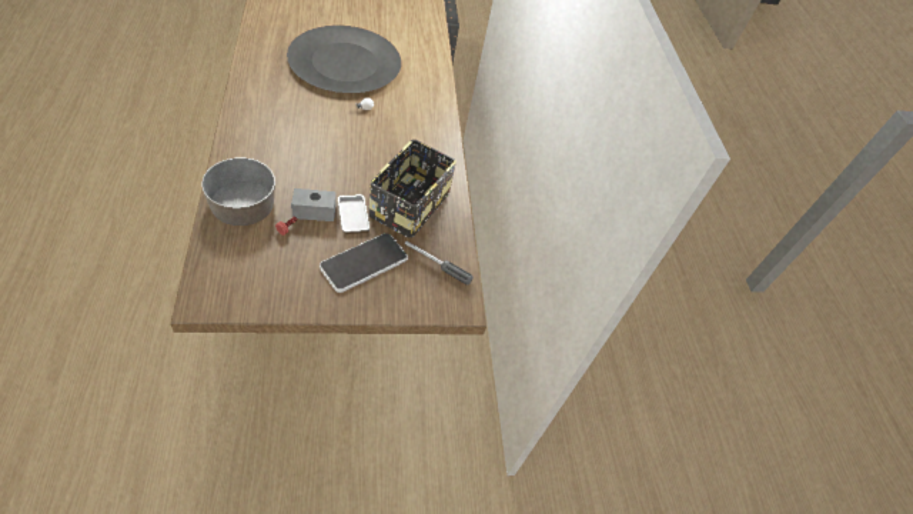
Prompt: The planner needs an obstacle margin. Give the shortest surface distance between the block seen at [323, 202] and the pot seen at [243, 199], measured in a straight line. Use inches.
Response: about 1.3 inches

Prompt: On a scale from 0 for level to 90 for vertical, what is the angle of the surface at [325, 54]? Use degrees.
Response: about 0°

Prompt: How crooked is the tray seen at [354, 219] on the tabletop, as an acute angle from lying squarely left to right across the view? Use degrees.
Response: about 77°

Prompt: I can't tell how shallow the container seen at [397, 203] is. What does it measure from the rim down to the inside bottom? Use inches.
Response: about 3.3 inches

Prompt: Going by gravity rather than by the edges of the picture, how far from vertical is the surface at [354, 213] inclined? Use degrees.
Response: about 90°

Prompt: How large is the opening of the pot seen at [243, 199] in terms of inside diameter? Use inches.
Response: about 4.8 inches

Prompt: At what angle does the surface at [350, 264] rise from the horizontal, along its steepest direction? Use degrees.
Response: about 0°

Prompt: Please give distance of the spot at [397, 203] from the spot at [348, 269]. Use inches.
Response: about 5.7 inches

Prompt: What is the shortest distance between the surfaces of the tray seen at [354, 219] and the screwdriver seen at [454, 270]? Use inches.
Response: about 2.9 inches

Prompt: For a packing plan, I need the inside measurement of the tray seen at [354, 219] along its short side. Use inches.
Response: about 1.8 inches

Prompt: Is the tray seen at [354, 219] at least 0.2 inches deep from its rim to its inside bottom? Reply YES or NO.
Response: YES

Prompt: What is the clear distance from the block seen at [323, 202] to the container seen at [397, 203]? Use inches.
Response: about 2.5 inches

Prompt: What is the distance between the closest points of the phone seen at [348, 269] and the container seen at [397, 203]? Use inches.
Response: about 0.7 inches

